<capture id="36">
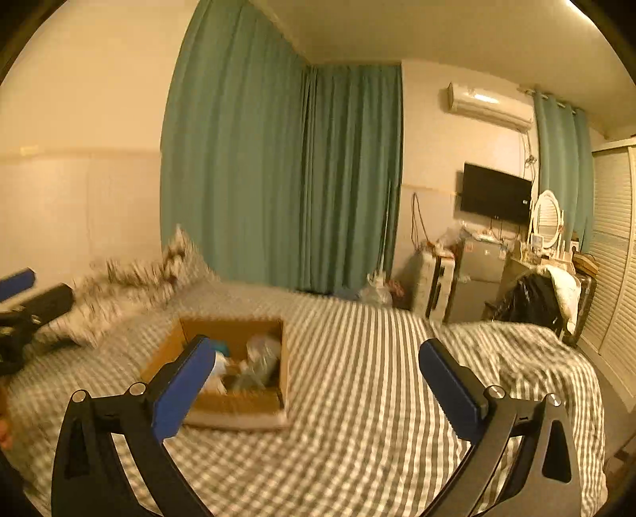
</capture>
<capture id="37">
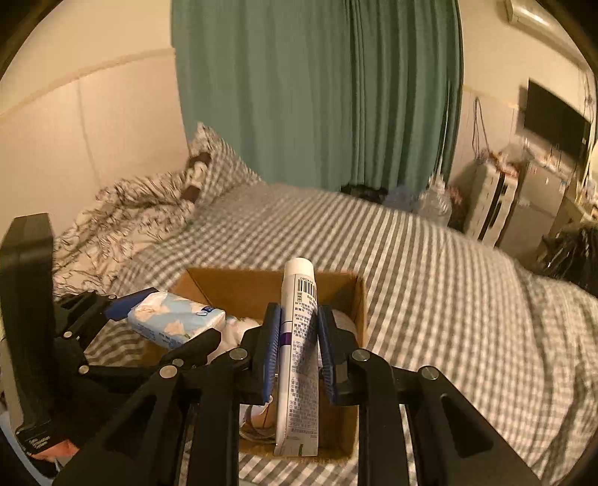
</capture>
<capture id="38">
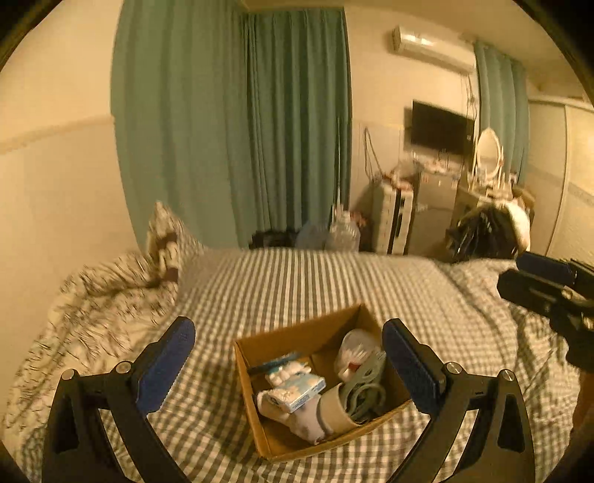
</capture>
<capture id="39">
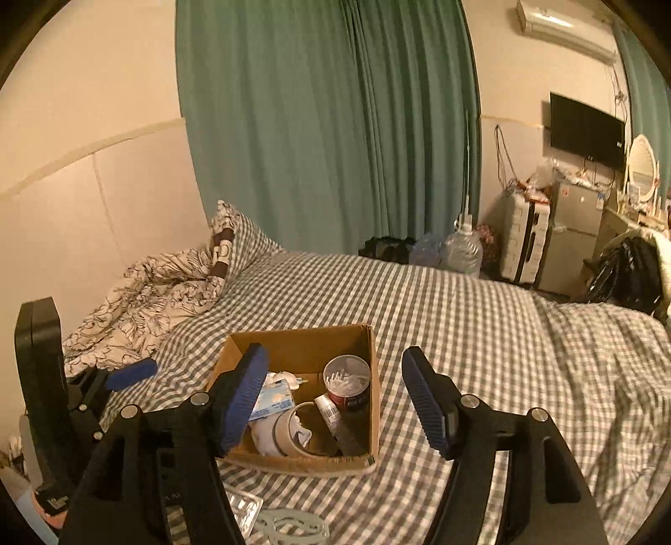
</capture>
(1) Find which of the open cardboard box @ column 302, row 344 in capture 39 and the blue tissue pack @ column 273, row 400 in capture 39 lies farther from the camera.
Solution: The open cardboard box.
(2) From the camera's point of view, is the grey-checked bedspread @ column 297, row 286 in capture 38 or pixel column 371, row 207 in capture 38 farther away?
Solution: Pixel column 371, row 207 in capture 38.
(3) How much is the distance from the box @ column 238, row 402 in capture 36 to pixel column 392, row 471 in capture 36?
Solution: Approx. 24.1 centimetres.
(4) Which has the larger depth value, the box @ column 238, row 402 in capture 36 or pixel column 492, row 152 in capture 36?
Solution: Pixel column 492, row 152 in capture 36.
